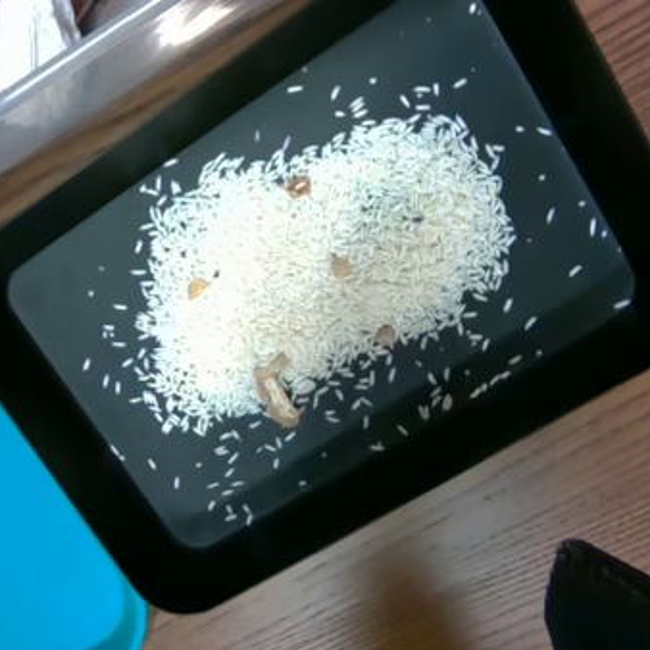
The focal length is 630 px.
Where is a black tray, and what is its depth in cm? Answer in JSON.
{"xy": [600, 318], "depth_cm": 28.1}
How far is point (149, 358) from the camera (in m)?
0.300
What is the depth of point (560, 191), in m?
0.271
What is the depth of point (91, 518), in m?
0.280
